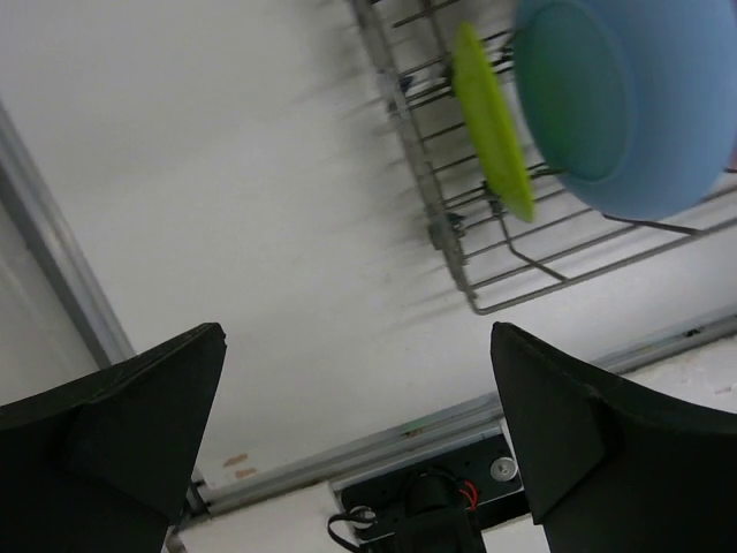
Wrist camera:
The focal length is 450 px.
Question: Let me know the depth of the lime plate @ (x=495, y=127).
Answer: About 11.0 inches

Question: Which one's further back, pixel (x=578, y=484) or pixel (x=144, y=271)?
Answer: Pixel (x=144, y=271)

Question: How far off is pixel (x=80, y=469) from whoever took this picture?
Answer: About 3.1 inches

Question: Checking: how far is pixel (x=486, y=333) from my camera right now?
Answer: About 18.6 inches

